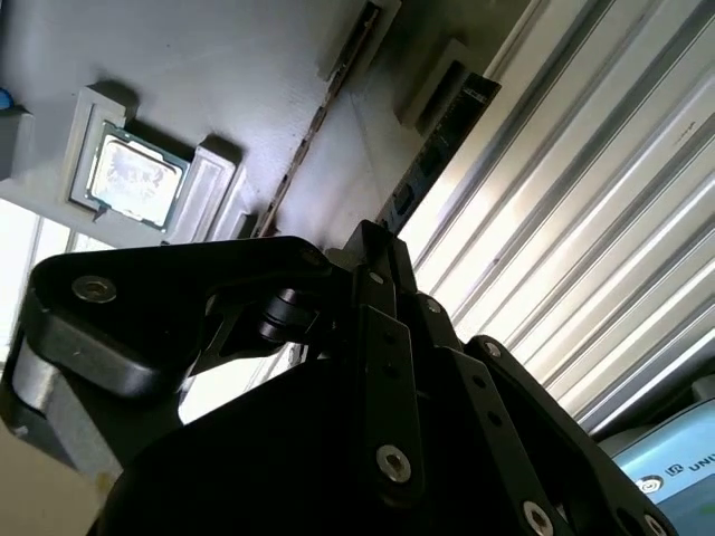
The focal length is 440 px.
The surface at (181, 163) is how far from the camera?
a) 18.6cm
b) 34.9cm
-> a) 18.6cm
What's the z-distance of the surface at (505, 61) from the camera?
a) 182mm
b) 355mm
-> a) 182mm
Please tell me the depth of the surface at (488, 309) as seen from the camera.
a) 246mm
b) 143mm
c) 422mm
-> a) 246mm
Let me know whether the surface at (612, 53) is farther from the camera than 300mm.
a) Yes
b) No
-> b) No
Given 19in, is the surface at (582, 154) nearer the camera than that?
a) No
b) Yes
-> b) Yes
